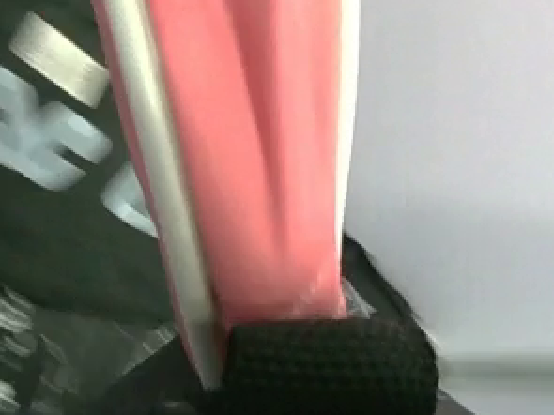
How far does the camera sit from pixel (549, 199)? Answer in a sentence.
Pixel (549, 199) sits about 26.5 inches away.
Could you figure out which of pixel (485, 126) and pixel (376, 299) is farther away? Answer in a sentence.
Pixel (376, 299) is the more distant one.
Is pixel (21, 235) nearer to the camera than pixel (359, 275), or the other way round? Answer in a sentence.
Pixel (21, 235) is nearer the lens.
